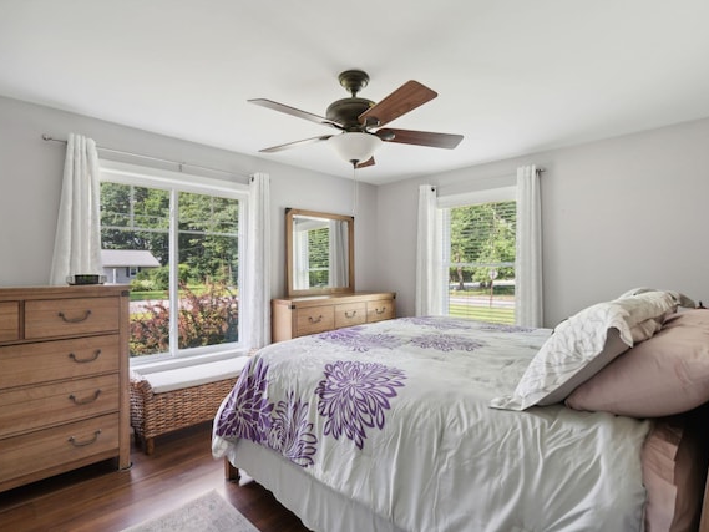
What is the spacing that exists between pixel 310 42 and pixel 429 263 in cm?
301

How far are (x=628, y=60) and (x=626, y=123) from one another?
3.60 feet

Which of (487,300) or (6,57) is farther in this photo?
(487,300)

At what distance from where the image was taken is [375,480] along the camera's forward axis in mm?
1382

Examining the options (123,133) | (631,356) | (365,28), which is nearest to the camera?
(631,356)

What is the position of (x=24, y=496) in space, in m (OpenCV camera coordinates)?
(-1.86, 1.30, 2.13)

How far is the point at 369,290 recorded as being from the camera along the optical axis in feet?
16.8

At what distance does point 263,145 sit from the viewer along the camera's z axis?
3.50m

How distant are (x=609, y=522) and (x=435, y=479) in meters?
0.51

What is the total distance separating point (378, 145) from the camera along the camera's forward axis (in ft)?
7.34

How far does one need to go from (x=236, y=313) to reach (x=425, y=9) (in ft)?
10.3

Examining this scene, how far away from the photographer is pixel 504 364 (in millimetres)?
1765

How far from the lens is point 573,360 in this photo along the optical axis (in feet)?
3.69

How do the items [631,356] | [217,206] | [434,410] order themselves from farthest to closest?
1. [217,206]
2. [434,410]
3. [631,356]

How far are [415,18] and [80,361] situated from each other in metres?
2.65

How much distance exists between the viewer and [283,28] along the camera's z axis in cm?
180

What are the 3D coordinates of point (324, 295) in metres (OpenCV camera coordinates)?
(-0.35, 0.36, 4.43)

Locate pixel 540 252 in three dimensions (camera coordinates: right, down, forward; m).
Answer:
(1.81, -0.13, 3.60)

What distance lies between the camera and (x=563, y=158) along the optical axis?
351 centimetres

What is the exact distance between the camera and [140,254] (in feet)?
10.7

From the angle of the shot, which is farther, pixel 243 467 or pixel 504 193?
pixel 504 193

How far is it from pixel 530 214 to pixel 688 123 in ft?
4.32

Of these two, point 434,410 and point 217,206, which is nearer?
point 434,410
